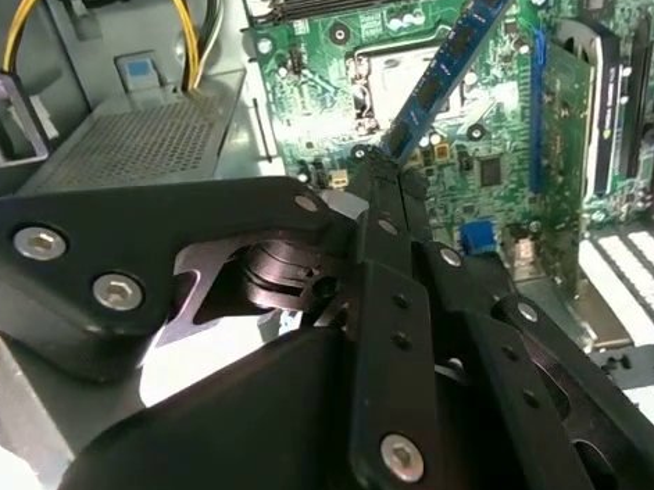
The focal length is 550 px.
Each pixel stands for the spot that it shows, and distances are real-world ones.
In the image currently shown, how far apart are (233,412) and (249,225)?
0.040 meters

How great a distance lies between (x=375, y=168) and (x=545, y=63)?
0.670 feet

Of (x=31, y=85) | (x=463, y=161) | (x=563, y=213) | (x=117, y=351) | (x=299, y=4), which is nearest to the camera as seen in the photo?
(x=117, y=351)

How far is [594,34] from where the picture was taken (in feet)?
0.824

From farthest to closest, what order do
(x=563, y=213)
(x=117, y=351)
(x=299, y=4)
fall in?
(x=563, y=213) → (x=299, y=4) → (x=117, y=351)

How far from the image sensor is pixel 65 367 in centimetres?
7.2

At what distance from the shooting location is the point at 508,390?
0.268 ft

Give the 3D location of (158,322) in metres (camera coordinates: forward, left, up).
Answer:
(0.074, 0.022, -0.010)

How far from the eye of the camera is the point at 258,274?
11.0 cm

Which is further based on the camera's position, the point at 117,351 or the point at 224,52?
the point at 224,52

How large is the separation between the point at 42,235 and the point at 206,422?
3.5cm

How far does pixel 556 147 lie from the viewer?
309 mm

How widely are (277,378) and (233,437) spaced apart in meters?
0.012

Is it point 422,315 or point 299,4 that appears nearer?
point 422,315

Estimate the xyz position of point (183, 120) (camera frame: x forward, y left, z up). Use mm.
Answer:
(270, 70, 61)

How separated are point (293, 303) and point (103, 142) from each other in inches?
7.59

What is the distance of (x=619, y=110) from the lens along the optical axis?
33.4 cm

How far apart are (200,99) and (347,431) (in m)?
0.260

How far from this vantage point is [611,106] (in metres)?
0.263

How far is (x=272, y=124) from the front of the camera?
0.338 metres

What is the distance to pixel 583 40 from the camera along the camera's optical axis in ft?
0.853

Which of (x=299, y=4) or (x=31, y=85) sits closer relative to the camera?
(x=31, y=85)

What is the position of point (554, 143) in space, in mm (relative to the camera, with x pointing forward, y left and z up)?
(310, -131, 58)
